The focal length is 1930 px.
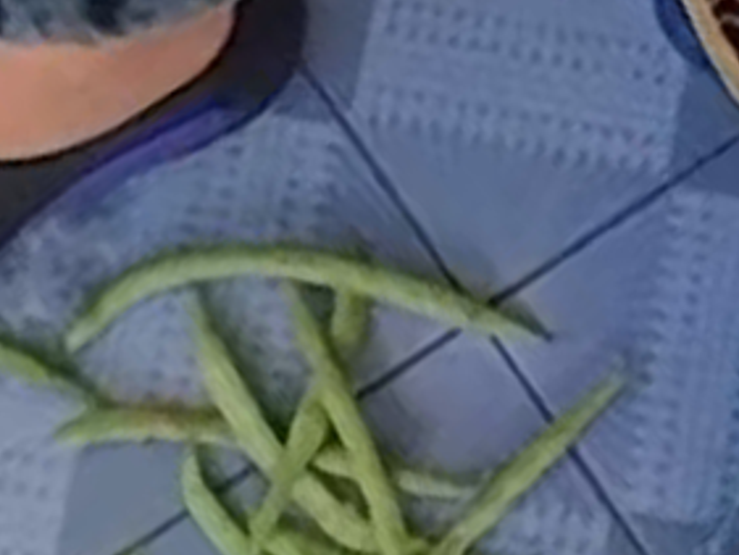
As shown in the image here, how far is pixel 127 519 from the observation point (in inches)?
30.55

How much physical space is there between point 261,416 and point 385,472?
5.4 cm

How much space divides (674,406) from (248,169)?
199mm

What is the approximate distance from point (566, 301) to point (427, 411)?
0.237 feet

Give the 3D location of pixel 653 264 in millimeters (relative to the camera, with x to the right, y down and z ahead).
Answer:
(116, -5, 786)

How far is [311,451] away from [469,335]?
0.255ft

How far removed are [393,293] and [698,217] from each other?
129 mm

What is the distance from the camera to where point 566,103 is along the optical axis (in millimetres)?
798

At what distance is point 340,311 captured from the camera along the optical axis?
77.8 cm

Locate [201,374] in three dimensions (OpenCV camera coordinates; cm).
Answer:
(-6.7, 3.9, 78.4)

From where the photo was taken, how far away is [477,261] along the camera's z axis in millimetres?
789

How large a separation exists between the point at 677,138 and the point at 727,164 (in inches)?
0.92

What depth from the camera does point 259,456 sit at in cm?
76.8

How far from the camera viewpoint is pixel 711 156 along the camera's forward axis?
78.8cm

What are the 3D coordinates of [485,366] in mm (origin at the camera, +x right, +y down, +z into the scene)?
(47, 36, 780)

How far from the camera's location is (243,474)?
780 millimetres

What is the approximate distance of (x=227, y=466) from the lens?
2.565 feet

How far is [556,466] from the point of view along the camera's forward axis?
0.768 meters
